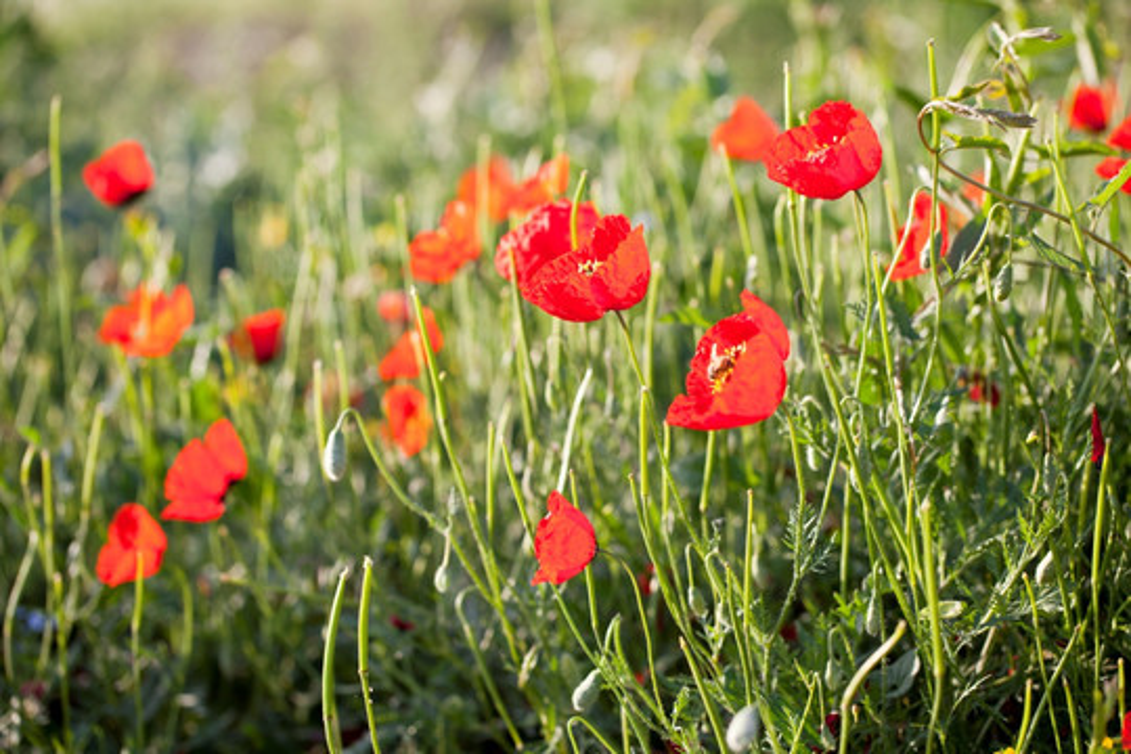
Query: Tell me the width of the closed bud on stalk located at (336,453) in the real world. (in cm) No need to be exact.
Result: roughly 1 cm
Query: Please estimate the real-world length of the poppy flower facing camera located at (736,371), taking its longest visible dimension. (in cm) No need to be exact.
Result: roughly 5 cm
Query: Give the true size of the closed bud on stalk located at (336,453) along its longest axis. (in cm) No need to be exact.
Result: roughly 3 cm
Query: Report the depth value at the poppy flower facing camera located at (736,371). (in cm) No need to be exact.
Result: roughly 65 cm
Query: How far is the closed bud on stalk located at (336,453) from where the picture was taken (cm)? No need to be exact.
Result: roughly 72 cm
